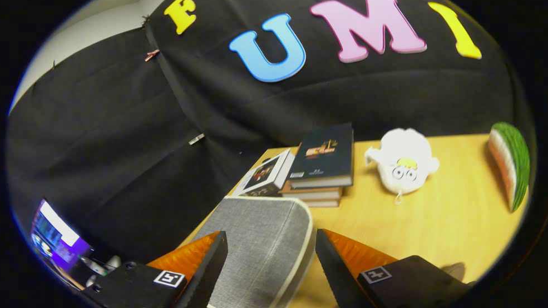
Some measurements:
Input: Please compare the grey fabric storage box located at x=259, y=252 and the white plush toy located at x=404, y=166 and say which is nearer to the camera.
Output: Going with the grey fabric storage box.
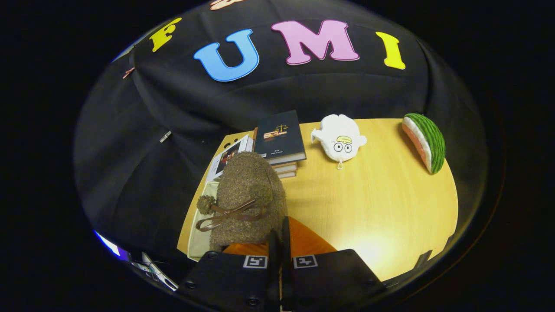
Input: Please compare the shoe located at x=247, y=199 and the pale storage box located at x=197, y=234 and say which is nearer to the camera.
Output: Going with the shoe.
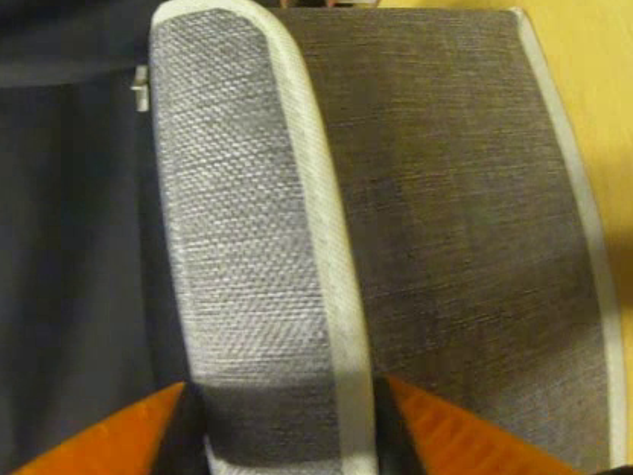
Input: Please compare the spot at pixel x=407, y=430 and the spot at pixel x=600, y=72 and say which is nearer to the camera.
Output: Going with the spot at pixel x=407, y=430.
